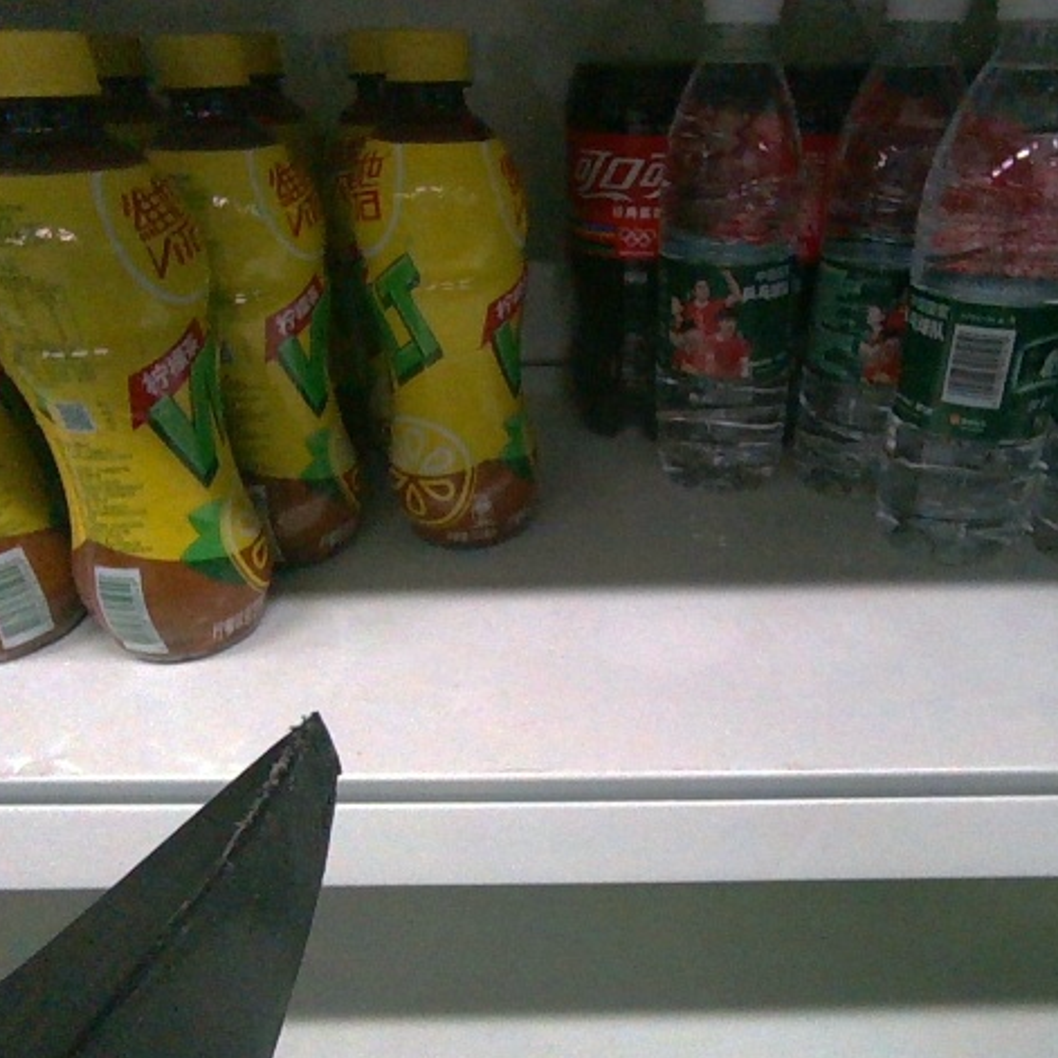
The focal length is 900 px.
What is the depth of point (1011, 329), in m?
0.341
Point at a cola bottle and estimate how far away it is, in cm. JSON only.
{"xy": [612, 223], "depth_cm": 45.0}
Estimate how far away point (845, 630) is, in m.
0.358
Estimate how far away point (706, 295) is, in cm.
40.6
